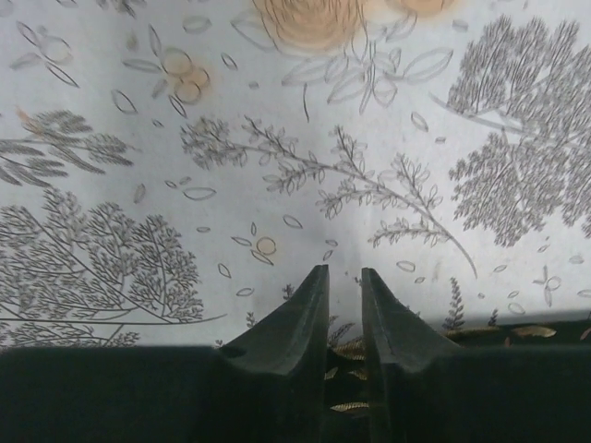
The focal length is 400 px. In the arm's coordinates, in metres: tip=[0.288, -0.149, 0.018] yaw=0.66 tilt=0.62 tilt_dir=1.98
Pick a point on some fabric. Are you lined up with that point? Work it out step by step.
Fabric: pixel (479, 147)
Where the gripper would land if lowered vertically: (341, 262)
Error right in the picture ≈ 0.056 m
Error up in the picture ≈ 0.046 m
Picture right, in the arm's axes = (cos(yaw), sin(yaw)) = (cos(0.66), sin(0.66)) = (0.790, 0.613)
Picture up, in the arm's axes = (-sin(yaw), cos(yaw)) = (-0.613, 0.790)
Move = error right × picture right + error up × picture up = 0.056 × (0.790, 0.613) + 0.046 × (-0.613, 0.790) = (0.016, 0.071) m
New position = tip + move = (0.288, -0.149) + (0.016, 0.071) = (0.304, -0.078) m
Distance to move = √(0.016² + 0.071²) = 0.073 m
Lined up (within 0.02 m)? 0.073 ≥ 0.02, so no
